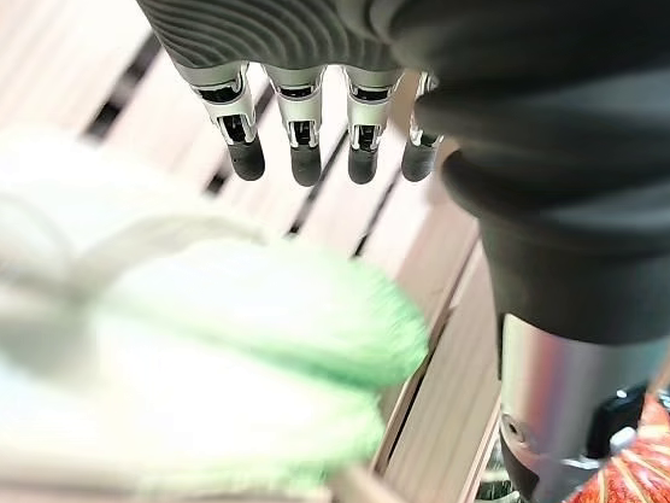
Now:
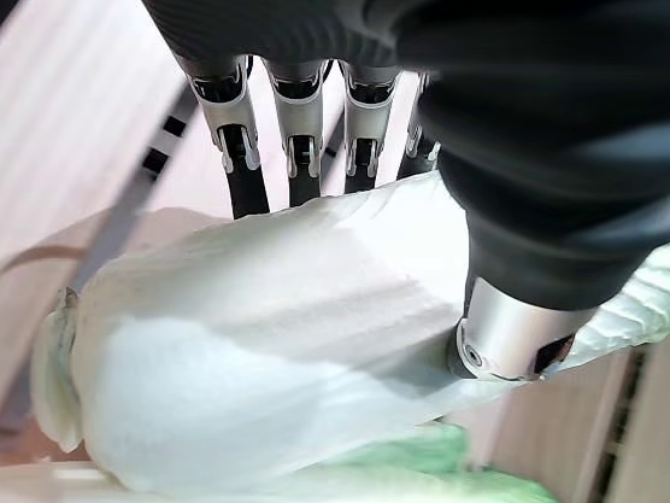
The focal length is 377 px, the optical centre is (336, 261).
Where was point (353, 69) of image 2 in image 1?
on the gripper
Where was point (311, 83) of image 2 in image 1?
on the gripper
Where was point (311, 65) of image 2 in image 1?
on the gripper
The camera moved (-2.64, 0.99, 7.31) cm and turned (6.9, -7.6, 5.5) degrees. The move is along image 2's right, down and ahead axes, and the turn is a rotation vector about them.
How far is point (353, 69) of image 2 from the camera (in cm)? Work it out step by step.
Match in image 1: it moves with the camera, so can't triangulate
Depth by eye: about 11.2 cm
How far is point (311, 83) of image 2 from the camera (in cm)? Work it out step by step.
Match in image 1: it moves with the camera, so can't triangulate
Depth by eye: about 11.9 cm
